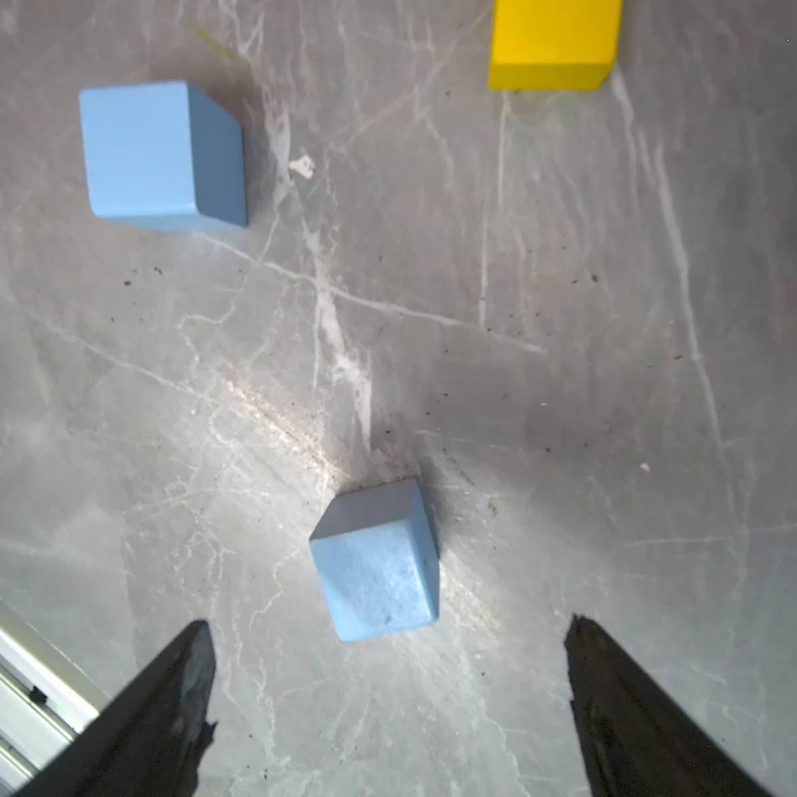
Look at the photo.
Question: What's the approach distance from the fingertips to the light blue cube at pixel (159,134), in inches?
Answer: 2.6

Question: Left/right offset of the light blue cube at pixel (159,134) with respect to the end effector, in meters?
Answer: left by 0.056

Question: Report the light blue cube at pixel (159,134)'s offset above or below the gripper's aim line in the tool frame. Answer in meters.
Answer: up by 0.090

